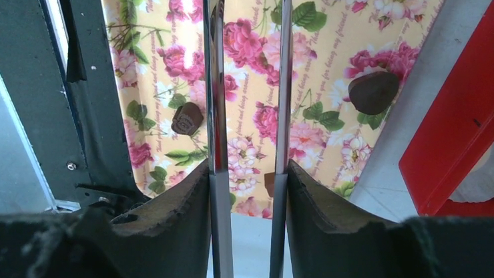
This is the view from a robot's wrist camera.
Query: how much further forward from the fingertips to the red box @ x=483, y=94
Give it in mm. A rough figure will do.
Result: ~45 mm
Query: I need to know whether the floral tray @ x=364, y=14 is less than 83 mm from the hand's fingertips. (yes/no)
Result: No
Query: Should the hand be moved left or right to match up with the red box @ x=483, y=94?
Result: Right
